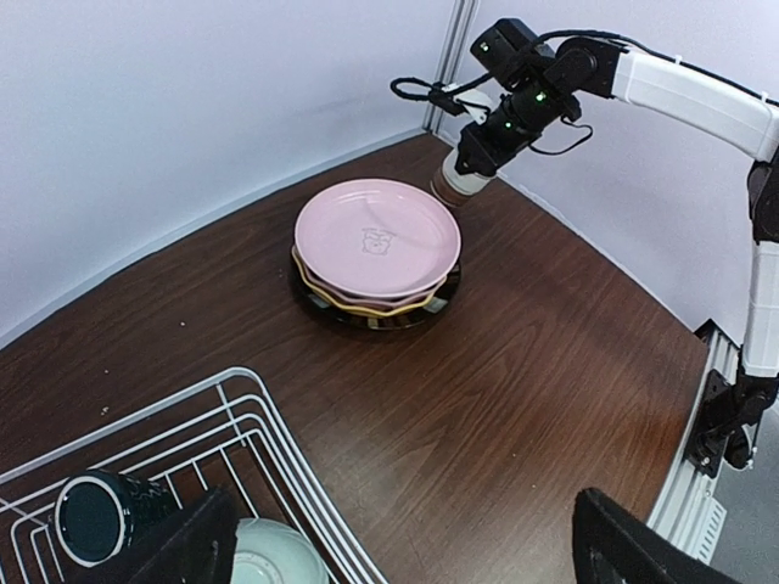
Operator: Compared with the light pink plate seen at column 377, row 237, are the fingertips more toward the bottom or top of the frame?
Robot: bottom
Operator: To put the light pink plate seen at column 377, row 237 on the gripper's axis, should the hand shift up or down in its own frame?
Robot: down
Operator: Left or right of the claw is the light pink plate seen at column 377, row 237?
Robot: left
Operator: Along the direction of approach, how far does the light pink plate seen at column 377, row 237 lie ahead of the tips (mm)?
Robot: about 434 mm
